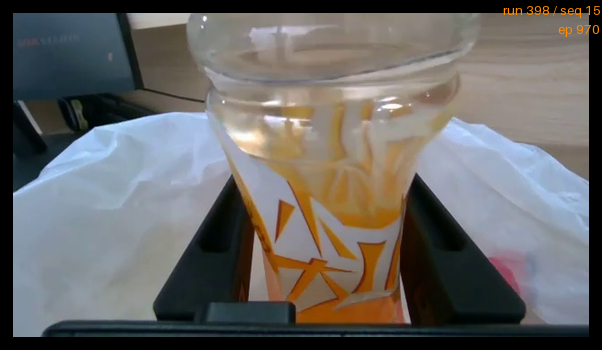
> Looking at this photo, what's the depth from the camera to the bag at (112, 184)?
119 mm
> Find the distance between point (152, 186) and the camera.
129 mm
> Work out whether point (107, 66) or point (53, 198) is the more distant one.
point (107, 66)
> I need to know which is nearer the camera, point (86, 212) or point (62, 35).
point (86, 212)
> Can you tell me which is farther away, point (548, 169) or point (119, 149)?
point (548, 169)
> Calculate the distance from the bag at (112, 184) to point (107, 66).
271 mm
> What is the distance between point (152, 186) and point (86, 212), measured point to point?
25 mm
